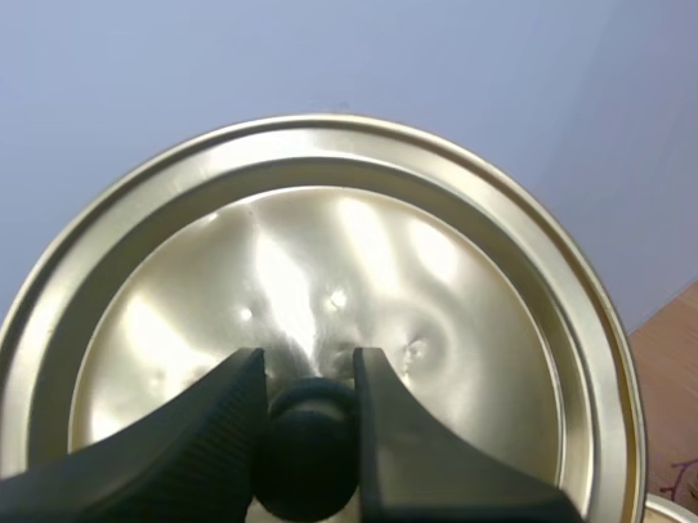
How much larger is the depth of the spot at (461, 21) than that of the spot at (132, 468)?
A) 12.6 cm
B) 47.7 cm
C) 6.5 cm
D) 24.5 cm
D
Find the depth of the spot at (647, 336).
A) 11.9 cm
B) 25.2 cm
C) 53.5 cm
C
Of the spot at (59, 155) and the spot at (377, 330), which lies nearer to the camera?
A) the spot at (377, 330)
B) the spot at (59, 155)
A
